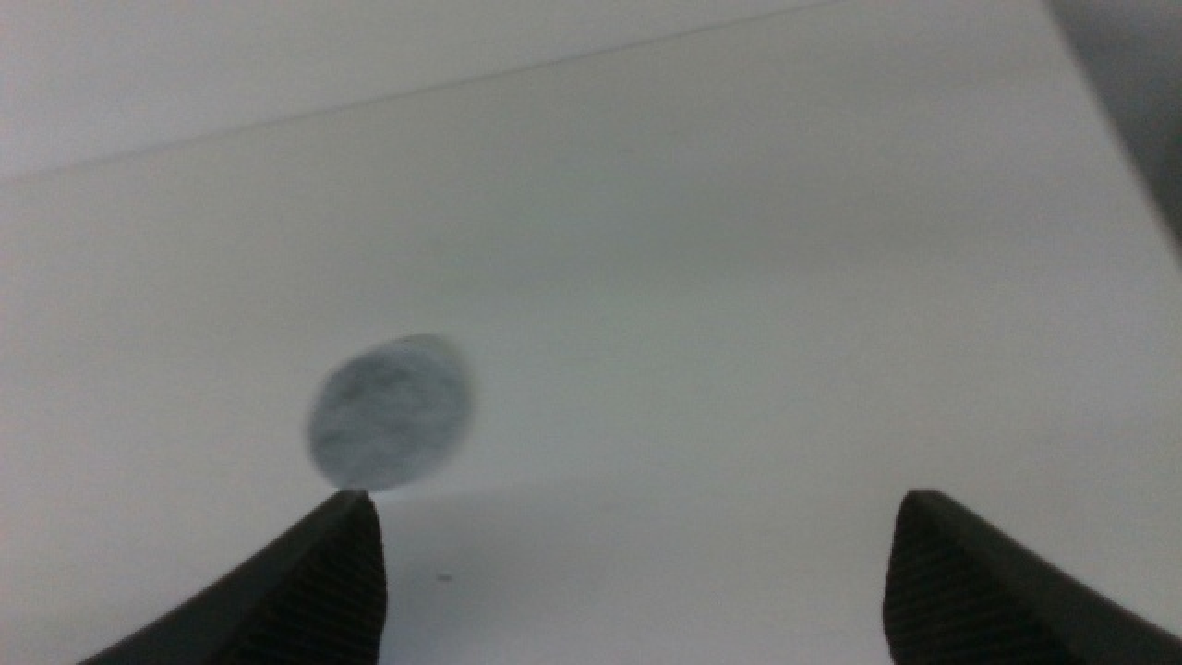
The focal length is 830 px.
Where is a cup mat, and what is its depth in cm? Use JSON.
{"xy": [386, 411], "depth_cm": 45.5}
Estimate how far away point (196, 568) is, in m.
0.437
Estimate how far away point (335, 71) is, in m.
0.576
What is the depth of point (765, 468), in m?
0.388
